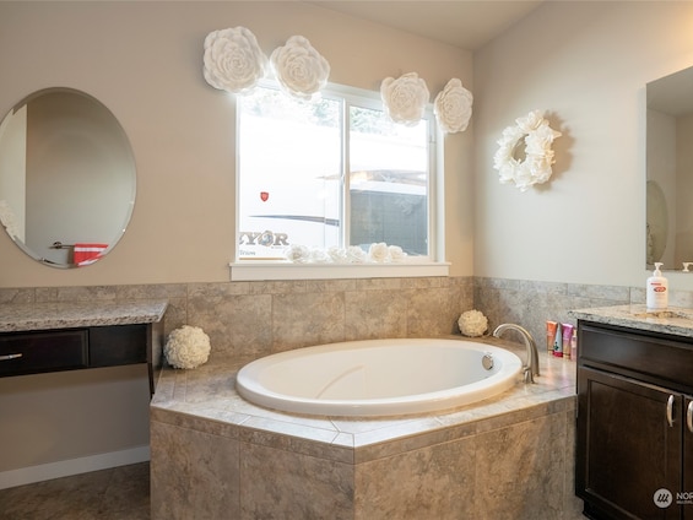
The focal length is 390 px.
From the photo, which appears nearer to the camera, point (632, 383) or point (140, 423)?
point (632, 383)

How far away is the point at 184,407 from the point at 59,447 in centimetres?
104

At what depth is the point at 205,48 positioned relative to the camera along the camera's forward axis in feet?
6.88

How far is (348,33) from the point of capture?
2508mm

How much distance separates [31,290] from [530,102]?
3.00 m

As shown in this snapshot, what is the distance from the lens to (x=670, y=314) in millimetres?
1604

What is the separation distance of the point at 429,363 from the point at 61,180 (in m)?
2.22

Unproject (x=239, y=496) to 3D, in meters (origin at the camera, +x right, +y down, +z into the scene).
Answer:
(-0.37, 0.81, 1.33)

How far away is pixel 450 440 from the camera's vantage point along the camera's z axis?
4.37 feet

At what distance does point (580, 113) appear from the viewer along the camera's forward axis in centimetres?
215

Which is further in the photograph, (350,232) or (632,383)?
(350,232)

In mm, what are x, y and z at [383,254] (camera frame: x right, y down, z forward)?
(250, -37, 2594)

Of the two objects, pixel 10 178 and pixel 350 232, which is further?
pixel 350 232

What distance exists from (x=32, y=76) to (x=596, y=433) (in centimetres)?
300

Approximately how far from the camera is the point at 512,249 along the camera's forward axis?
8.60 feet

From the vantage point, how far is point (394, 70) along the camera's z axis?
266 cm

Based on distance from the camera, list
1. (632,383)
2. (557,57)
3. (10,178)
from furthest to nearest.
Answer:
(557,57) → (10,178) → (632,383)

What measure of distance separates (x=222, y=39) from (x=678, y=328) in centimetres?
242

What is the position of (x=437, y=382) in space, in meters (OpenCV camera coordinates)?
(0.55, 0.74, 2.33)

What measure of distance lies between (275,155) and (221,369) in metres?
1.32

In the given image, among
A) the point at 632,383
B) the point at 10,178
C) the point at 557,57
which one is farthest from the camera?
the point at 557,57

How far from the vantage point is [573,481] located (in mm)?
1621

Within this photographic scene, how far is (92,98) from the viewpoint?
6.48ft
